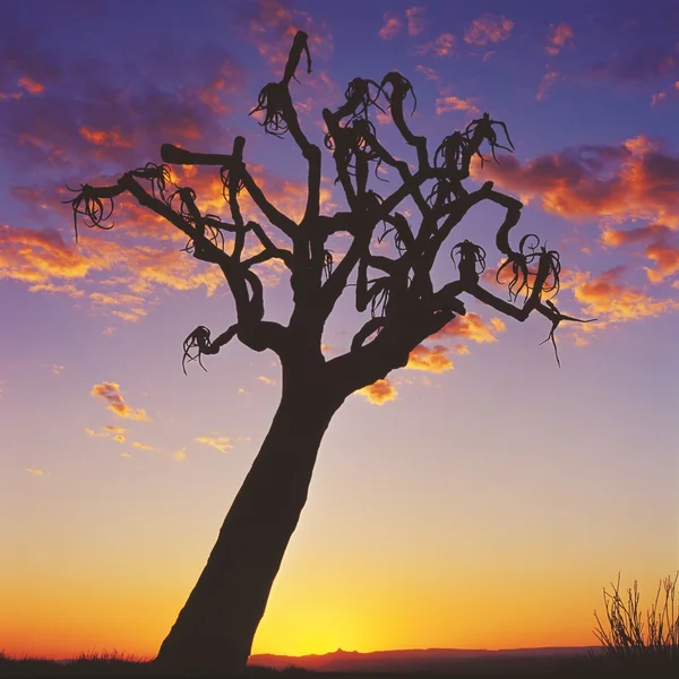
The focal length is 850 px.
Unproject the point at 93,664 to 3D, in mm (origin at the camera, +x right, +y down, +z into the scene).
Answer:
(-2792, 3690, 9656)

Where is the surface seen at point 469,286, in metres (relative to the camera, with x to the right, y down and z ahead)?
(1.78, -0.72, 11.72)

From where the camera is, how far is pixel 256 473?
10.3 meters

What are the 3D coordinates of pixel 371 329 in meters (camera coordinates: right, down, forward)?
(0.45, -0.14, 11.95)

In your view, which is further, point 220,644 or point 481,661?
point 481,661

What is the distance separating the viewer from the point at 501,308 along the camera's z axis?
474 inches

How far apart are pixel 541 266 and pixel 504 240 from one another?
0.73 metres

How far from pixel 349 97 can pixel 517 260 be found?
3464 millimetres

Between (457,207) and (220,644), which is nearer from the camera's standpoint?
(220,644)

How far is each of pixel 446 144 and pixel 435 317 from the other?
2.86m

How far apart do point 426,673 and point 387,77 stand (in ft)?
27.3

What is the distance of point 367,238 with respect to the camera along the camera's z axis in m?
11.4

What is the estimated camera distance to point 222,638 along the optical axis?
9.41 metres

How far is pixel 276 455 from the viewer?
10359 mm

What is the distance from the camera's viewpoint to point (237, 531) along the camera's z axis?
995 centimetres

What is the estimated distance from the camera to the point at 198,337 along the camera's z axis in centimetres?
1257

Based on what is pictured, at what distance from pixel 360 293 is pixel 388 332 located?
4.50 feet

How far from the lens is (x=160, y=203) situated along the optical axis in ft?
37.0

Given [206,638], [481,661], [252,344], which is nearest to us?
[206,638]

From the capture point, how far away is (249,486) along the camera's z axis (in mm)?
10250

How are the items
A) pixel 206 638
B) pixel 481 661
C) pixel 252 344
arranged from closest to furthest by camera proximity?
pixel 206 638 < pixel 252 344 < pixel 481 661

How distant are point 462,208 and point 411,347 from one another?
216cm

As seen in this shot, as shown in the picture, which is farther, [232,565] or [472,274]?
[472,274]
